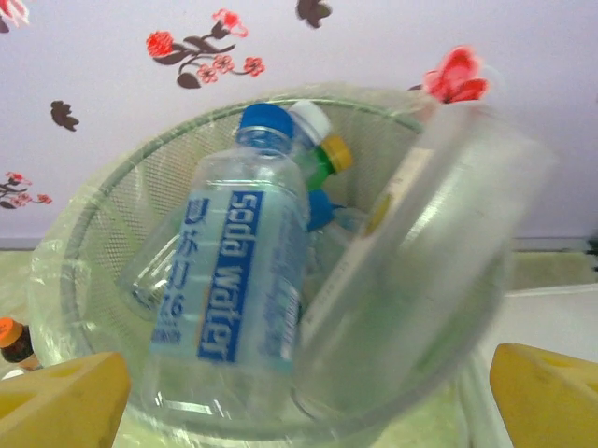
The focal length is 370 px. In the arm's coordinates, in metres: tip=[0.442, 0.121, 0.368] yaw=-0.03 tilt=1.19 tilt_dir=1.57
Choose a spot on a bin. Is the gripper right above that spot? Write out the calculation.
Bin: at (84, 243)
Where the gripper would land: (323, 438)
Error right in the image ~ -0.142 m
Error up in the image ~ 0.111 m
Image right, in the arm's axes = (cos(yaw), sin(yaw)) = (cos(-0.03), sin(-0.03)) = (1.000, -0.030)
Image up, in the arm's axes = (-sin(yaw), cos(yaw)) = (0.030, 1.000)
Move = error right * image right + error up * image up = -0.142 * (1.000, -0.030) + 0.111 * (0.030, 1.000) = (-0.139, 0.115) m
Target = tip + move = (0.442, 0.121) + (-0.139, 0.115) = (0.303, 0.236) m
Distance to move = sqrt((-0.139)**2 + 0.115**2) = 0.180 m
Lined up (within 0.02 m)? 0.180 >= 0.02, so no
